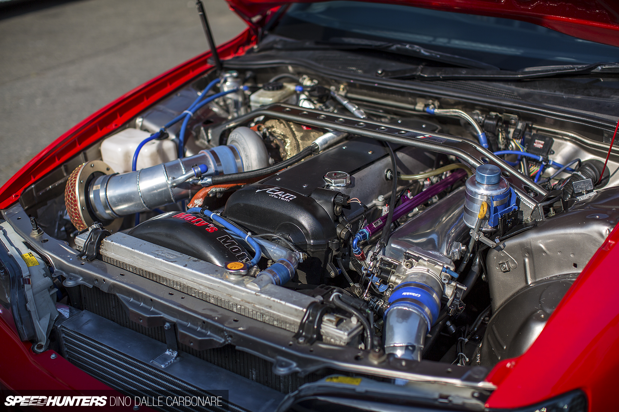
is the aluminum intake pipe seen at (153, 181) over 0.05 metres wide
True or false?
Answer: True.
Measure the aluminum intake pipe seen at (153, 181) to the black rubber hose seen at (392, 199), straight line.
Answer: 0.62 metres.
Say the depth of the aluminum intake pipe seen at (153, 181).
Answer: 1.86 metres.
